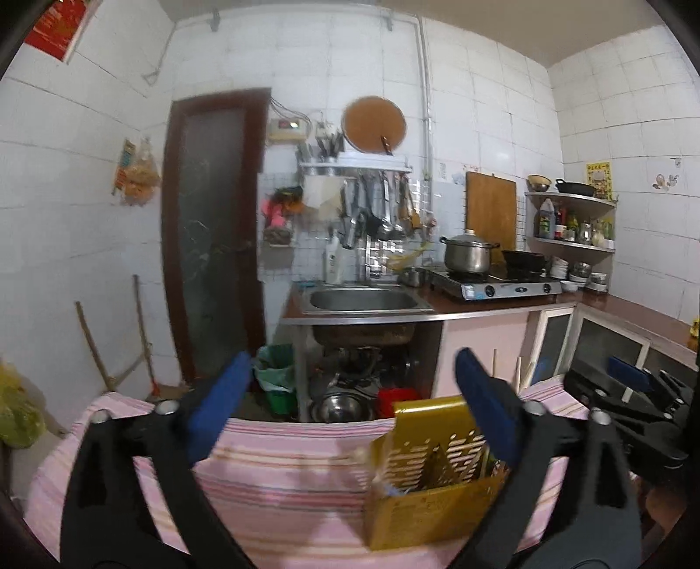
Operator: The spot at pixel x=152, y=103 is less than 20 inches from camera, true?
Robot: No
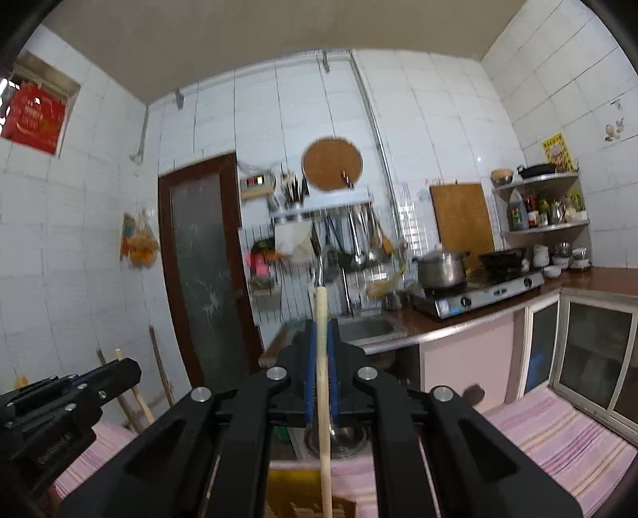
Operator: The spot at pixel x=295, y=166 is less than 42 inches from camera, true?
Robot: No
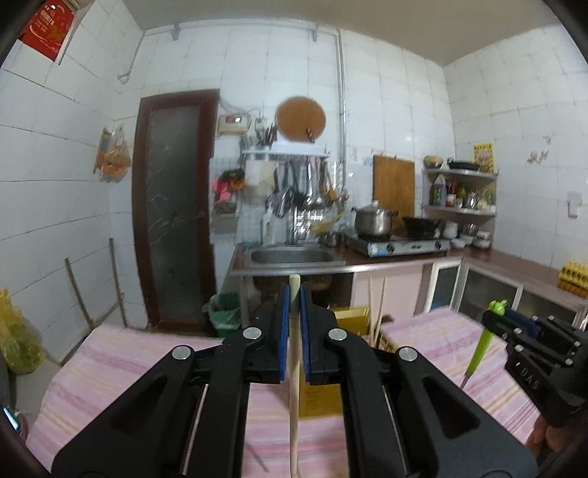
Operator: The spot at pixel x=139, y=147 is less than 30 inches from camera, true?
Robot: No
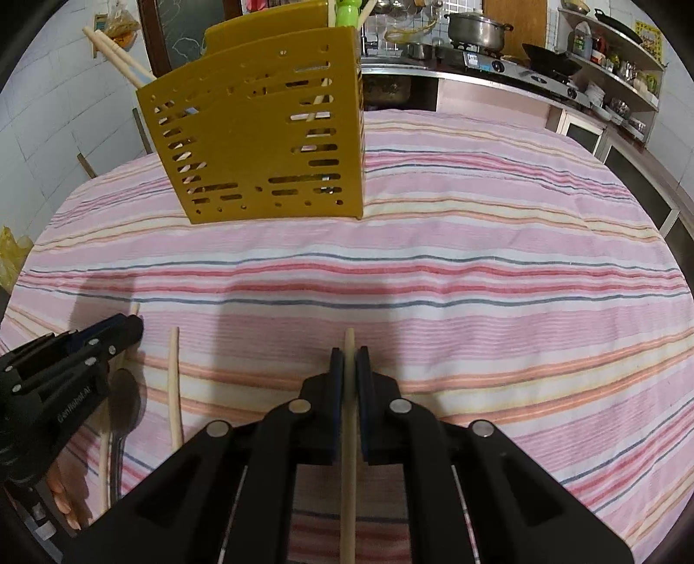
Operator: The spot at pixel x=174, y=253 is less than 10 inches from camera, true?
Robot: Yes
